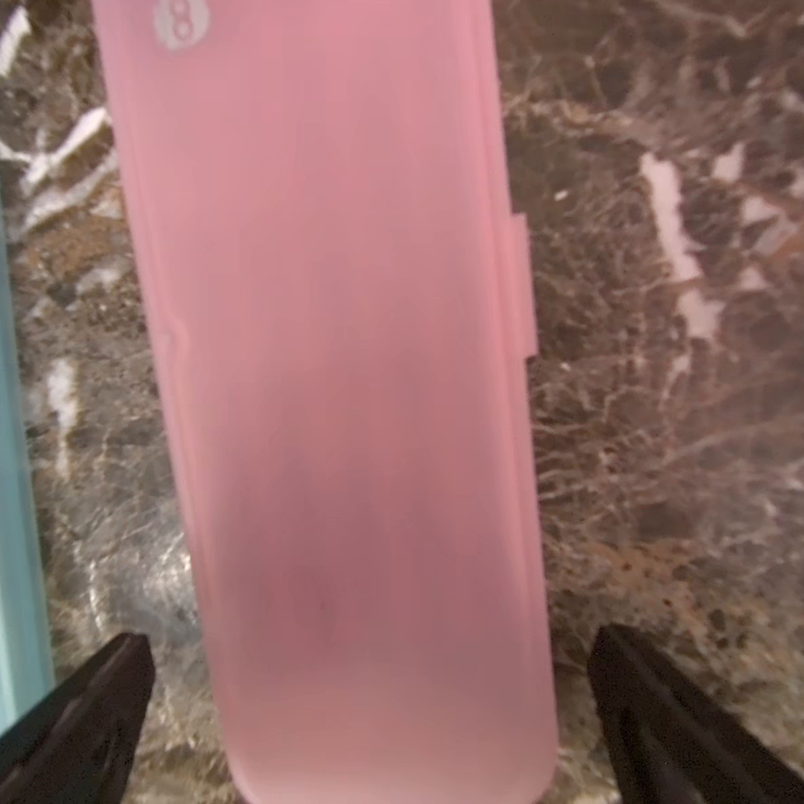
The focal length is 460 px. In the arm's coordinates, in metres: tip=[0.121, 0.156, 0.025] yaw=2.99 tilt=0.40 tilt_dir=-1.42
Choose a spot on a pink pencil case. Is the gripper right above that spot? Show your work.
Pink pencil case: pixel (281, 73)
Going straight down, the gripper lands at: (374, 615)
Error right in the image ≈ -0.018 m
Error up in the image ≈ 0.111 m
Image right, in the arm's axes = (cos(yaw), sin(yaw)) = (cos(2.99), sin(2.99)) = (-0.989, 0.151)
Image up, in the arm's axes = (-sin(yaw), cos(yaw)) = (-0.151, -0.989)
Move = error right * image right + error up * image up = -0.018 * (-0.989, 0.151) + 0.111 * (-0.151, -0.989) = (0.001, -0.112) m
Goal = tip + move = (0.121, 0.156) + (0.001, -0.112) = (0.122, 0.044) m
Distance to move = sqrt(0.001^2 + (-0.112)^2) = 0.112 m
Lined up (within 0.02 m)? 0.112 >= 0.02, so no
